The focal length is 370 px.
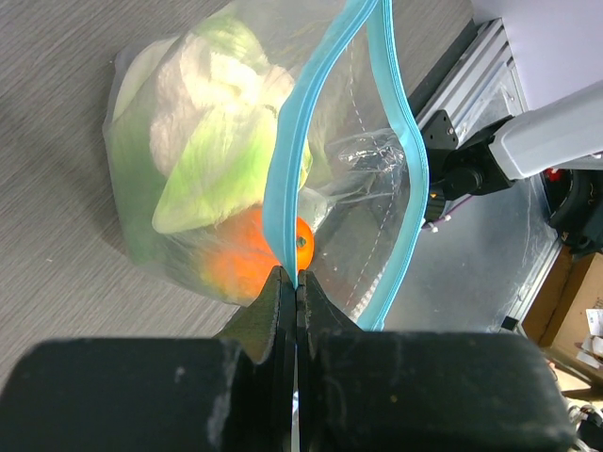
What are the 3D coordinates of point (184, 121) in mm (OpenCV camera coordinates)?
(-56, -50, 175)

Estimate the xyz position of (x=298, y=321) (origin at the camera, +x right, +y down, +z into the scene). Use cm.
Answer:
(-0.1, 2.3, 9.0)

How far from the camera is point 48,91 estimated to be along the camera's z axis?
0.915 ft

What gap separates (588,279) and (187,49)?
1.370m

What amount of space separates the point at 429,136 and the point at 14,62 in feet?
1.556

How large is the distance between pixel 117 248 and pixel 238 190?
19.4 cm

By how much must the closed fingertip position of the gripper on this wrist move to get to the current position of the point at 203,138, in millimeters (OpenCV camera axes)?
(-43, -61, 26)

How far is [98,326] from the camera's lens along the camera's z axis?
1.071 feet

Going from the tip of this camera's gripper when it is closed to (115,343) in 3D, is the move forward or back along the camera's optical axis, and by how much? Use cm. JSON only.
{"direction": "back", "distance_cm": 11.6}

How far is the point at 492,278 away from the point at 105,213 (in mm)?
693

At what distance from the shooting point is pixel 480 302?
2.343 ft

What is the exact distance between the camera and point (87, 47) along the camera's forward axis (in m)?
0.288

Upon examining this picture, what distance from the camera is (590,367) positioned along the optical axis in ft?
3.447

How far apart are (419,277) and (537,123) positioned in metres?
0.297

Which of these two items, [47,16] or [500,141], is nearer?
[47,16]

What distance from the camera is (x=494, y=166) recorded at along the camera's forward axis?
0.404 meters

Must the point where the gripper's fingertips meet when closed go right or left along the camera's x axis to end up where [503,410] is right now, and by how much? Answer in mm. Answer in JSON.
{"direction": "right", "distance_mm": 20}

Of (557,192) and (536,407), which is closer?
(536,407)

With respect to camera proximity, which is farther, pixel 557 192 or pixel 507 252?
pixel 557 192

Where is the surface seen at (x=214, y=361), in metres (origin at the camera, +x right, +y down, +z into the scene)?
(-0.008, 0.012, 0.033)

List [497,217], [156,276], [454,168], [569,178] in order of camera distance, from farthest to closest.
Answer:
[569,178], [497,217], [454,168], [156,276]

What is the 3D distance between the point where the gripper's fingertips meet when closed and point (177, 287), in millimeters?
249

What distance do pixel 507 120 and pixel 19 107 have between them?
471 millimetres

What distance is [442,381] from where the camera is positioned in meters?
0.031

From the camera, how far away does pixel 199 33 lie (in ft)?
0.600

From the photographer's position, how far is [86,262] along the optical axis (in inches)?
12.31

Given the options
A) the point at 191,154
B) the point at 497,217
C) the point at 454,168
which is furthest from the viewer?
the point at 497,217
